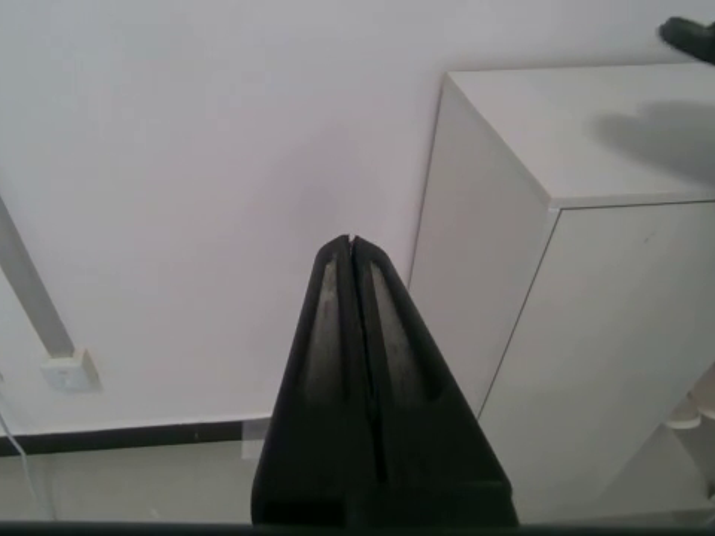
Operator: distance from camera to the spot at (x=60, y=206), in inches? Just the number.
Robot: 24.8
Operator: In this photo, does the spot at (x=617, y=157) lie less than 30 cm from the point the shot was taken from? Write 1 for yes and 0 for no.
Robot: 0
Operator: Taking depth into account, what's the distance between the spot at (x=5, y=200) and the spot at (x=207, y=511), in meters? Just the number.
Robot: 0.693
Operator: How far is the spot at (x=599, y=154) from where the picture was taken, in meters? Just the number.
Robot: 0.440
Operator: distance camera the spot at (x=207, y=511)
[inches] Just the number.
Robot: 37.4
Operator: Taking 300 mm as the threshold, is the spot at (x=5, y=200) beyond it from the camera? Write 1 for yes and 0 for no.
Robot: 1
